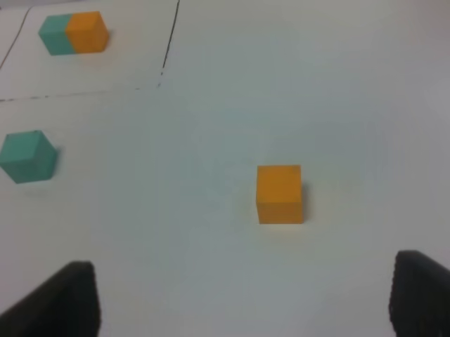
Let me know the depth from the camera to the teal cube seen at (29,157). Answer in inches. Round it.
about 18 inches

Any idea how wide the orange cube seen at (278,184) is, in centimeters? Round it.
about 4 centimeters

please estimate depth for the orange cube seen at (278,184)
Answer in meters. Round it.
about 0.39 meters

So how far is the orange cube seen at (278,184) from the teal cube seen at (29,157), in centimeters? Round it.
about 26 centimeters

